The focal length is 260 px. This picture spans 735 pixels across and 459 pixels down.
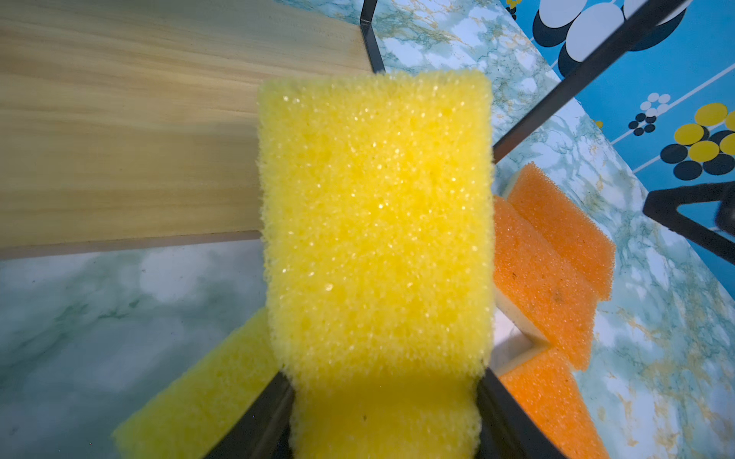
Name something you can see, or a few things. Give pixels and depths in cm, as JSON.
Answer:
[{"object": "bottom board", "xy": [119, 158], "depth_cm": 13.0}, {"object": "yellow sponge", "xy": [374, 222], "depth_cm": 7.3}]

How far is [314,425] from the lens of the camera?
0.076m

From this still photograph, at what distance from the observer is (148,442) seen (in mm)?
90

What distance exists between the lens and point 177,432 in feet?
0.304

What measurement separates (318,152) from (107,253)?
128 mm

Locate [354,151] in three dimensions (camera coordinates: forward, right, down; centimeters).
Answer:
(7.2, -0.8, -1.6)

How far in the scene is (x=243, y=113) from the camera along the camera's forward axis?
16.7cm

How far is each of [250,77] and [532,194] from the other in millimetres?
246

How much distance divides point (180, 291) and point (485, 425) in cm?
14.1

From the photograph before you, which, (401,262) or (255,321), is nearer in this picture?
(401,262)

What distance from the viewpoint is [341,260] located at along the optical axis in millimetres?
74

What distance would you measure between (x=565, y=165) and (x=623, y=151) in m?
0.217

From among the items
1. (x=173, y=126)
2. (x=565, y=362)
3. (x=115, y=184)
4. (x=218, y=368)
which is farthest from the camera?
(x=565, y=362)

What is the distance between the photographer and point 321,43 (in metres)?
0.225

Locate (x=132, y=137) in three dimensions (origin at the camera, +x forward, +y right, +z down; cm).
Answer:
(13.6, -13.4, -3.7)

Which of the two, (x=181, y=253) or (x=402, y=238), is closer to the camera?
(x=402, y=238)

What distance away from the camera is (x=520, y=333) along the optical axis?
19.3cm

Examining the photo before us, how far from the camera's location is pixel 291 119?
0.072 metres
